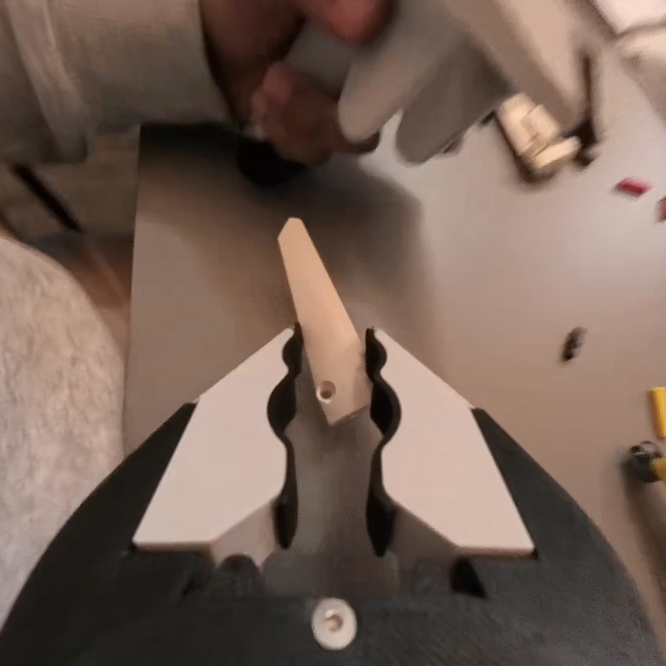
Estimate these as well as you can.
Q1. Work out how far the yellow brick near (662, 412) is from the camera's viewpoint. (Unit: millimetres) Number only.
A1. 165

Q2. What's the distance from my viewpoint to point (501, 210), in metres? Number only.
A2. 0.216

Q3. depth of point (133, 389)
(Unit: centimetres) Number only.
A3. 16.6

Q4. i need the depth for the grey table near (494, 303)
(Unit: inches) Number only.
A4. 7.5

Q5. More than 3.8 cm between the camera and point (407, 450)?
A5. yes

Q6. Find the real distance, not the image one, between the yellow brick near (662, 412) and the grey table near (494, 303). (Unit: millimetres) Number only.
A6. 87

